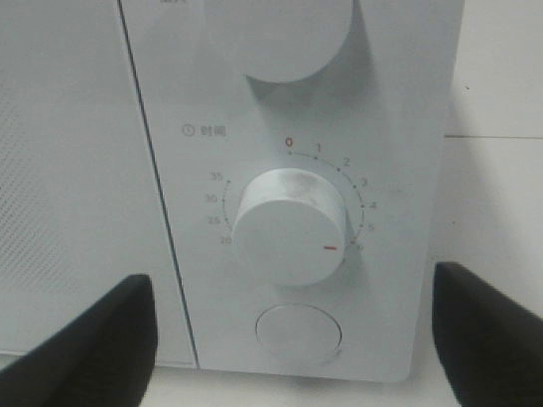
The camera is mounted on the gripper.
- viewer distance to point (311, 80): 142mm
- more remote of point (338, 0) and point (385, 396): point (385, 396)
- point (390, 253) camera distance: 178mm
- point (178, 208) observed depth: 178mm
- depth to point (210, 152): 162mm
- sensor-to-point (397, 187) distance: 160mm
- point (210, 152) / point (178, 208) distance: 28mm
